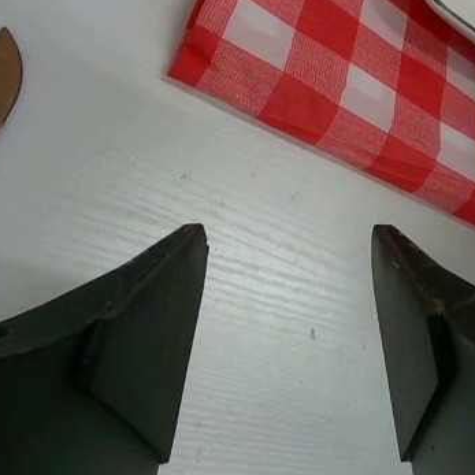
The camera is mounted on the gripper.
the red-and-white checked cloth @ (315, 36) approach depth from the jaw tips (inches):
5.4
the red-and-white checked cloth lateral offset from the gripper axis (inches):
right 0.2
